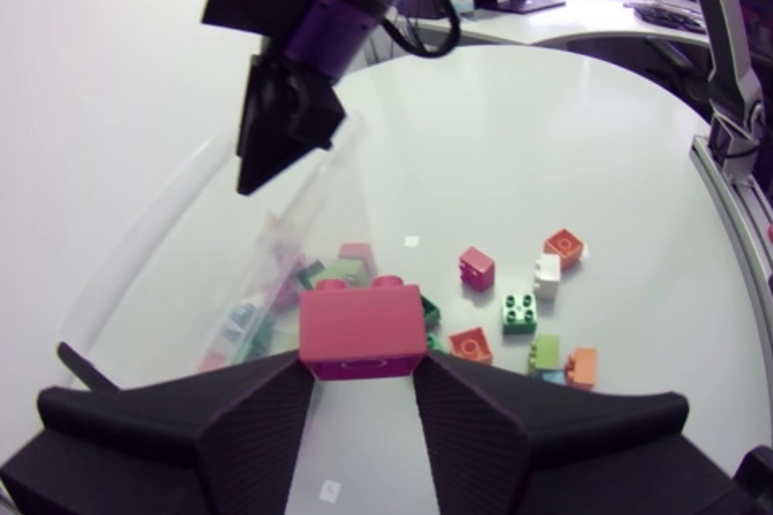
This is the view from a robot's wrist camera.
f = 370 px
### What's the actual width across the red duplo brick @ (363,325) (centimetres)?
Approximately 3.4 centimetres

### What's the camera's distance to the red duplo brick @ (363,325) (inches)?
Approximately 3.9 inches

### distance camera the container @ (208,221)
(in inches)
Approximately 14.2 inches

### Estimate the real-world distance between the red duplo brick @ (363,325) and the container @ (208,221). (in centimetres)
Approximately 31.3 centimetres

